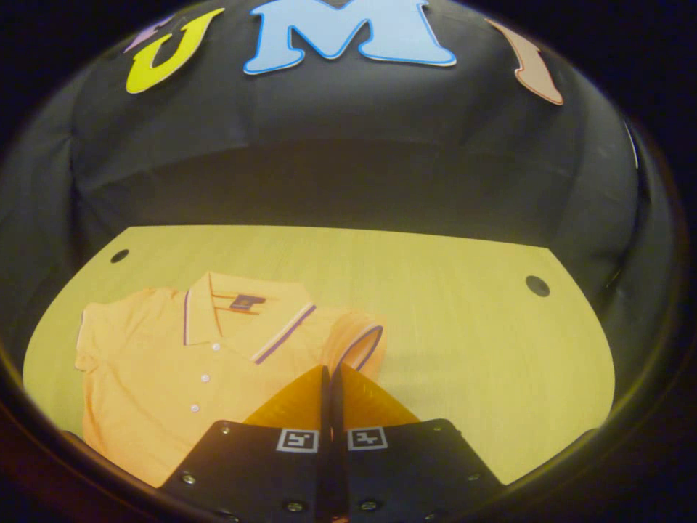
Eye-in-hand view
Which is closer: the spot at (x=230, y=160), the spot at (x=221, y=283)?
The spot at (x=221, y=283).
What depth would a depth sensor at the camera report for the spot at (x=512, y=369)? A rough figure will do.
19 centimeters.
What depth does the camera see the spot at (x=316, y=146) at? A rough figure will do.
33 centimeters.
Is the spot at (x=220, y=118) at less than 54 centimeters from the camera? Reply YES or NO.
YES.
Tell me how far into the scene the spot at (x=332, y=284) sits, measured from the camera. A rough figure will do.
30 centimeters.
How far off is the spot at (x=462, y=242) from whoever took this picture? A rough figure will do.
40 centimeters.
